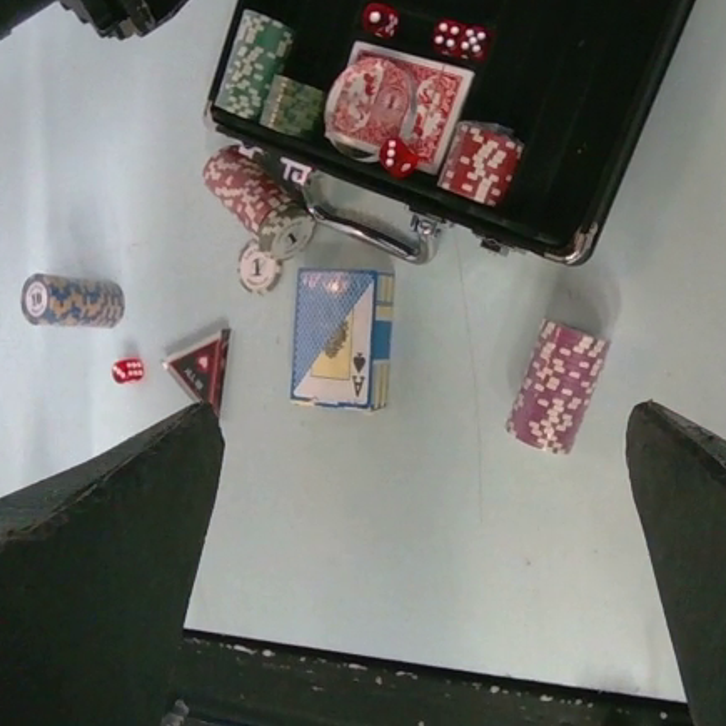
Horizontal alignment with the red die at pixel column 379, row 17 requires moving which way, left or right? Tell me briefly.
Left, judging by the image.
